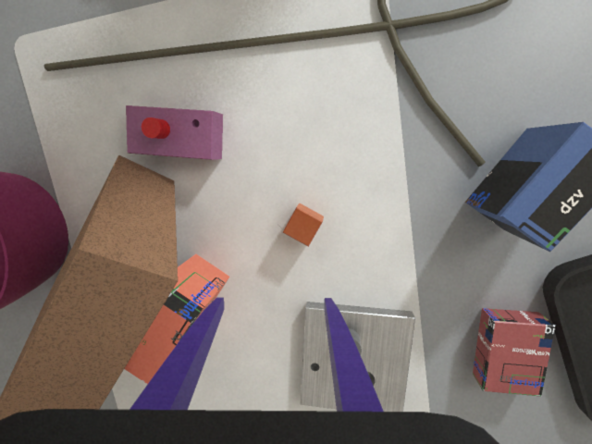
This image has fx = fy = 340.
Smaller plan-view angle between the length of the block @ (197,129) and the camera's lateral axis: 4 deg
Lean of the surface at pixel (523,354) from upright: 90 deg
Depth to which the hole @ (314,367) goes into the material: 0.006 m
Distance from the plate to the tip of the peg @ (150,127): 0.014 m
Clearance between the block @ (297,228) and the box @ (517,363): 0.138 m
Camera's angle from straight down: 13 deg
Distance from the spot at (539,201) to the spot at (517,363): 0.128 m
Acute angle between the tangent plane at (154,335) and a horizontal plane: 0 deg
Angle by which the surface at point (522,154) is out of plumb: 0 deg
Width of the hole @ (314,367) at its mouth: 0.007 m
